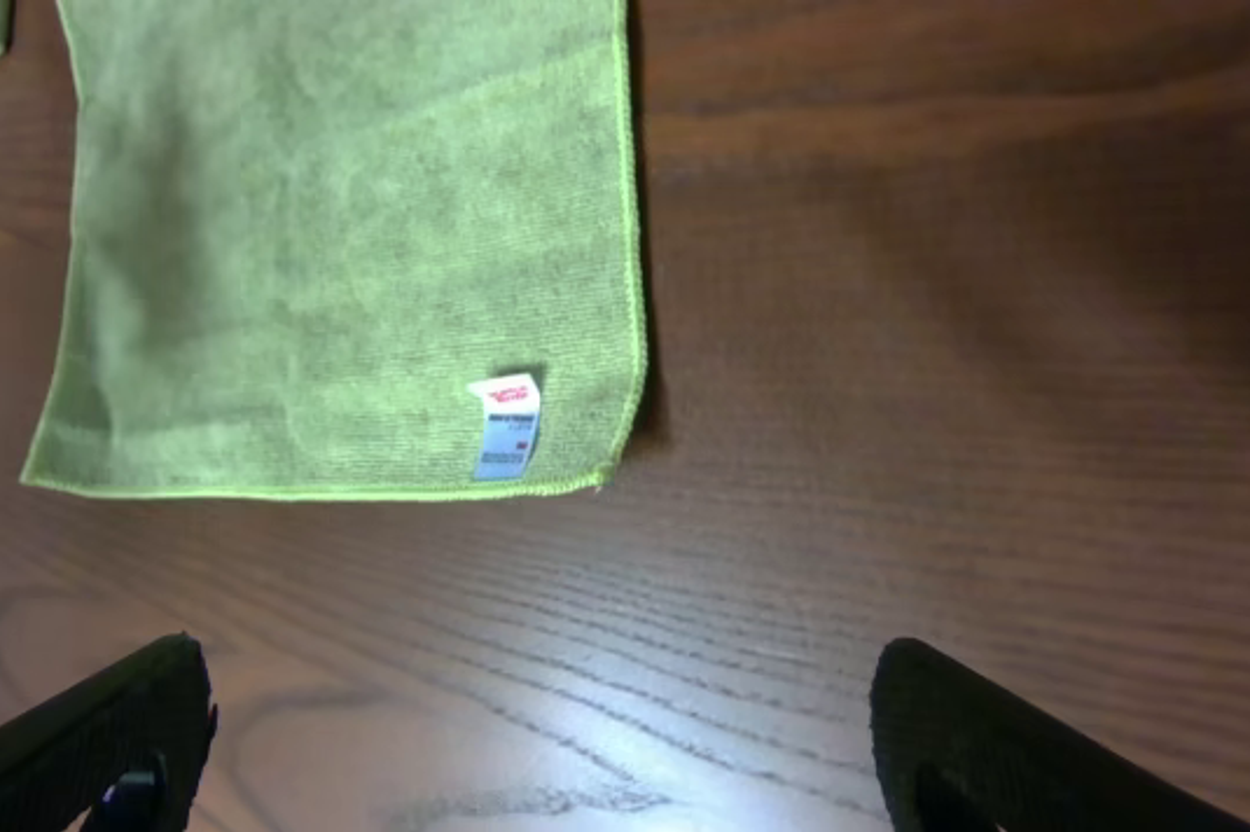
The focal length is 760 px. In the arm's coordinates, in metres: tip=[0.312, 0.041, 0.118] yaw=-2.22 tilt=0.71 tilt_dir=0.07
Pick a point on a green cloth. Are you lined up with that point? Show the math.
Green cloth: pixel (356, 211)
Where the gripper would land if lowered vertically: (767, 579)
Gap right in the image ≈ -0.149 m
Gap up in the image ≈ 0.128 m
Image right, in the arm's axes = (cos(yaw), sin(yaw)) = (cos(-2.22), sin(-2.22)) = (-0.605, -0.797)
Image up, in the arm's axes = (-sin(yaw), cos(yaw)) = (0.797, -0.605)
Move = gap right * image right + gap up * image up = -0.149 * (-0.605, -0.797) + 0.128 * (0.797, -0.605) = (0.192, 0.041) m
Target = tip + move = (0.312, 0.041) + (0.192, 0.041) = (0.504, 0.082) m
Distance to move = sqrt(0.192^2 + 0.041^2) = 0.196 m
Lined up (within 0.02 m)? 0.196 >= 0.02, so no
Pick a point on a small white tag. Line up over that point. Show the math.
Small white tag: pixel (510, 393)
Where the gripper would land if lowered vertically: (767, 579)
Gap right in the image ≈ -0.080 m
Gap up in the image ≈ 0.055 m
Image right, in the arm's axes = (cos(yaw), sin(yaw)) = (cos(-2.22), sin(-2.22)) = (-0.605, -0.797)
Image up, in the arm's axes = (-sin(yaw), cos(yaw)) = (0.797, -0.605)
Move = gap right * image right + gap up * image up = -0.080 * (-0.605, -0.797) + 0.055 * (0.797, -0.605) = (0.092, 0.030) m
Target = tip + move = (0.312, 0.041) + (0.092, 0.030) = (0.404, 0.071) m
Distance to move = sqrt(0.092^2 + 0.030^2) = 0.097 m
Lined up before the move (within 0.02 m)? 0.097 >= 0.02, so no
